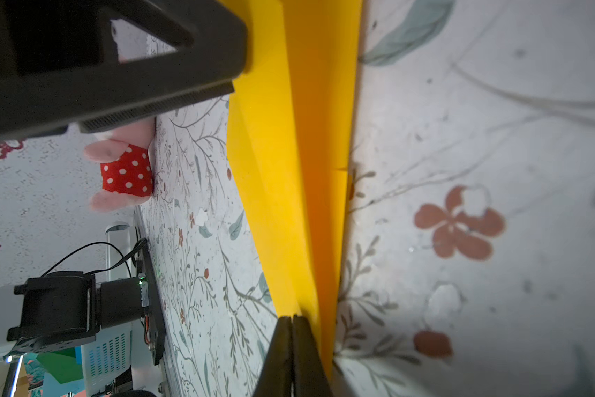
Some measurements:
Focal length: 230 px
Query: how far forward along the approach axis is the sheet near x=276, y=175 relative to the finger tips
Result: roughly 1.9 cm
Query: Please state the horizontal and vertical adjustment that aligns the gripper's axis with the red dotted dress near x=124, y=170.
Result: left: 24.0 cm, down: 3.1 cm
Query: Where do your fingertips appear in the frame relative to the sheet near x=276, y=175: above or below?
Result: below
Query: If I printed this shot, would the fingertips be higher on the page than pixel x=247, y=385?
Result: yes
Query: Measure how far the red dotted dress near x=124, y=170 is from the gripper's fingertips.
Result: roughly 35.1 cm
